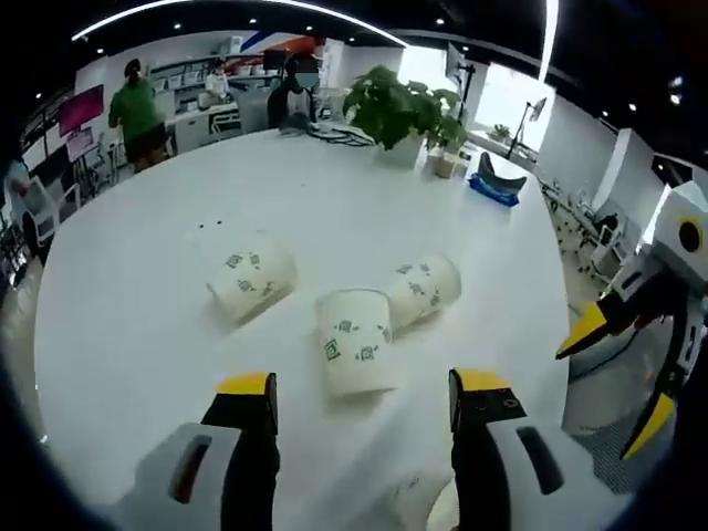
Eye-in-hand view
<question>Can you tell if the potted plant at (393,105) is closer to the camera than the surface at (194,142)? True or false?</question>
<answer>True.</answer>
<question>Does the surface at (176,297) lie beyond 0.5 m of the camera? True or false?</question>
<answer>False.</answer>
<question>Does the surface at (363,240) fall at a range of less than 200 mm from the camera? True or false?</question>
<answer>False.</answer>
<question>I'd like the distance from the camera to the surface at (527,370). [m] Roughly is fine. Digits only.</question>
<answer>0.22</answer>
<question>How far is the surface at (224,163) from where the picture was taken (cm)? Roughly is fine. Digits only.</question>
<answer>54</answer>
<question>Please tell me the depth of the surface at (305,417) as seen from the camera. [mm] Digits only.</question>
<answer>169</answer>
